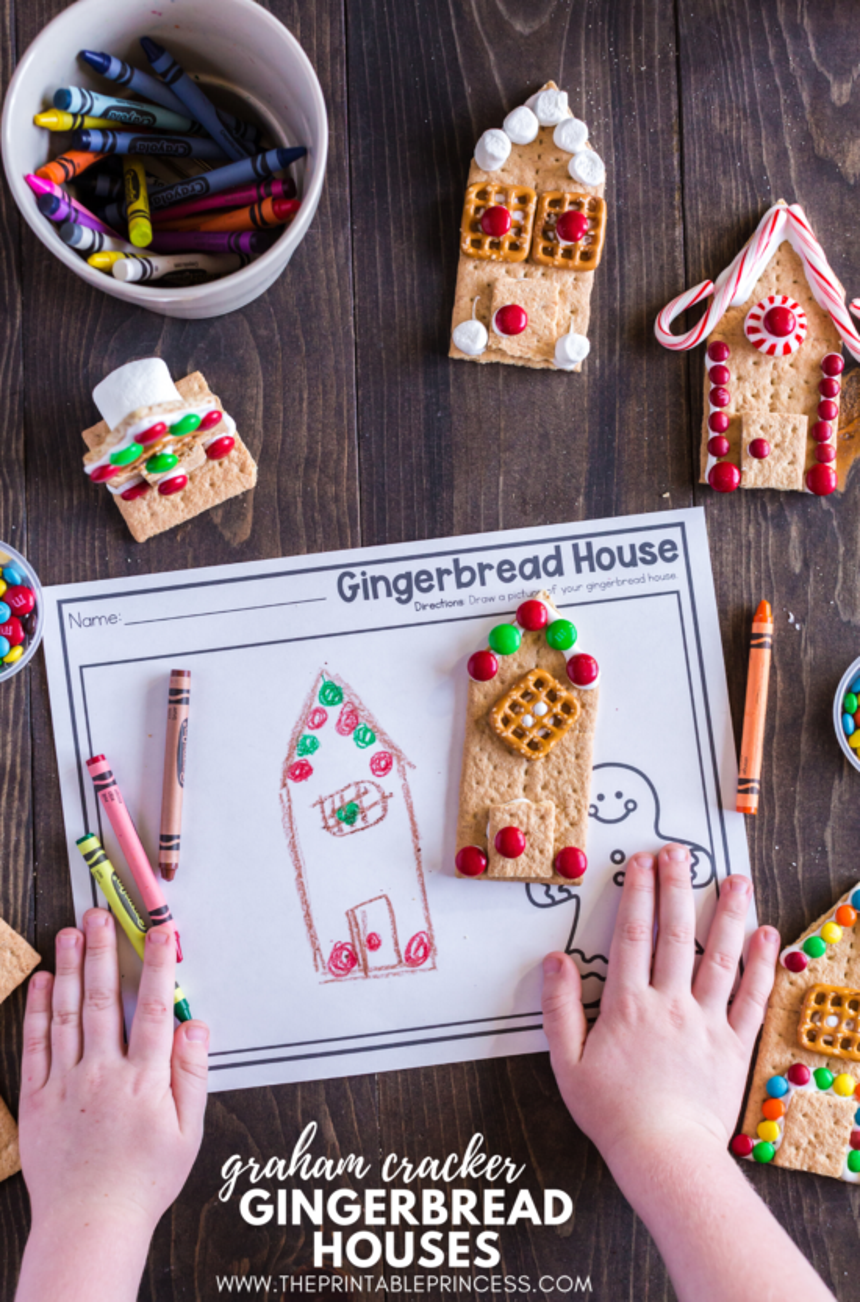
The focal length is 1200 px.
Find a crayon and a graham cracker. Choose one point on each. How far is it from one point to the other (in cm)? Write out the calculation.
Crayon: at (756, 710), depth ≈ 50.3 cm
Graham cracker: at (483, 275), depth ≈ 49.8 cm
Offset in the image plane ≈ 21.3 cm
Depth offset = 50.3 - 49.8 = 0.5 cm
Straight-line distance = √(offset in the image plane² + depth offset²) = √(21.3² + 0.5²) = 21.3 cm
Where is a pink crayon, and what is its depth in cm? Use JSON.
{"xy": [132, 846], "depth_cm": 49.7}
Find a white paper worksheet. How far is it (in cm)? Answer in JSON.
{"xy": [382, 779], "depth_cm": 50.8}
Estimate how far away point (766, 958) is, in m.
0.50
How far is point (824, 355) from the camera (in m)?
0.51
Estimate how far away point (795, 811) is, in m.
0.51
